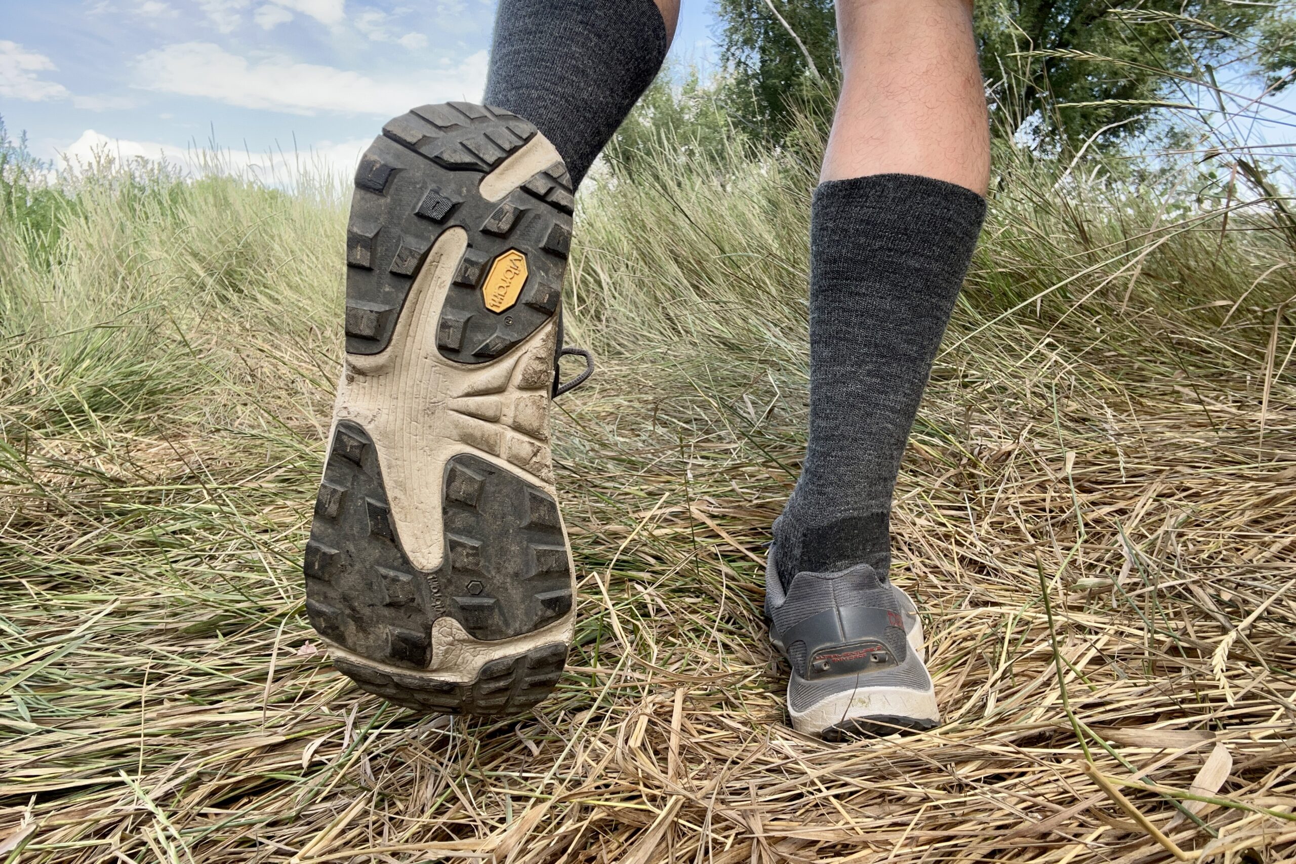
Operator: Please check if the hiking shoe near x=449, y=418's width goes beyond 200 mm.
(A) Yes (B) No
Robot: (B) No
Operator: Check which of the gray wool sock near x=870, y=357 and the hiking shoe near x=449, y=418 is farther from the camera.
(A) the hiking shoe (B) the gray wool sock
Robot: (B) the gray wool sock
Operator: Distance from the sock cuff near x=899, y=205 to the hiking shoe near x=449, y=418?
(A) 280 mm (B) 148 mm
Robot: (A) 280 mm
